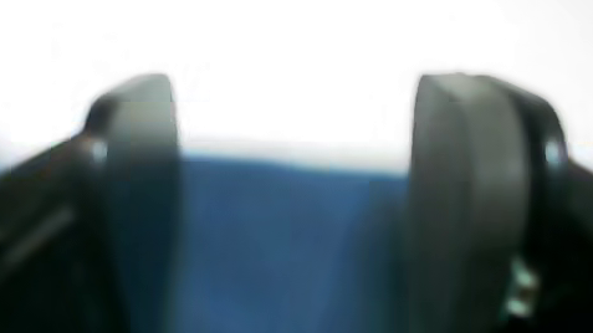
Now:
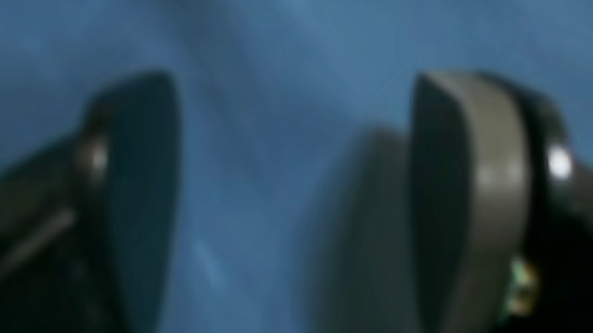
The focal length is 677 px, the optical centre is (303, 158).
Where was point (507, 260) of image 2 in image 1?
on the gripper
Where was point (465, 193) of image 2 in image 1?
on the gripper
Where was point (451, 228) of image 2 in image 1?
on the gripper
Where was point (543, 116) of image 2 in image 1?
on the gripper
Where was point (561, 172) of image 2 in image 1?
on the gripper
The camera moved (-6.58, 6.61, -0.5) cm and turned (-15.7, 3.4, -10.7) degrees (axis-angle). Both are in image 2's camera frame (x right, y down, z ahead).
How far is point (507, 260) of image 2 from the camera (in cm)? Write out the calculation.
Match in image 1: it moves with the camera, so can't triangulate
Estimated depth ≈ 8.9 cm
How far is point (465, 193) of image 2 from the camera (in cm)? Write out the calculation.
Match in image 1: it moves with the camera, so can't triangulate
Estimated depth ≈ 8.8 cm
